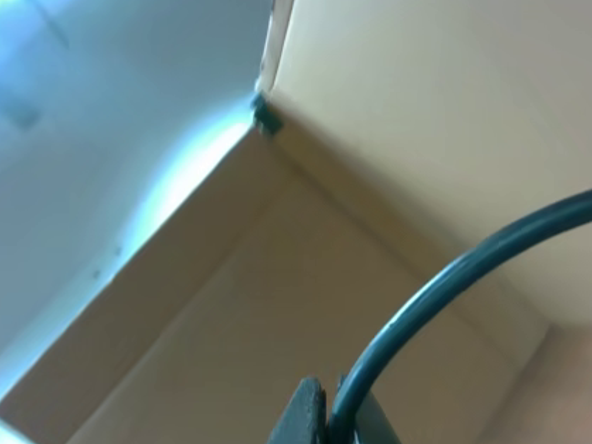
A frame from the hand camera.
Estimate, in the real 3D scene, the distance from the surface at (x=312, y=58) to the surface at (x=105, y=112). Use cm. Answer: 178.4 centimeters.
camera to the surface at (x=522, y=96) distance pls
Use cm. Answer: 52.1 centimeters.
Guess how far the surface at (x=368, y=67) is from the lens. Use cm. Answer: 68.3 centimeters.
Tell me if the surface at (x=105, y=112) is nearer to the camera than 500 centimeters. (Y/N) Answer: Y.
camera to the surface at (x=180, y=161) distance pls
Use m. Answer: 2.251 meters.
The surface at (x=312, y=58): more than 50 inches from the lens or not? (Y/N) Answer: N.
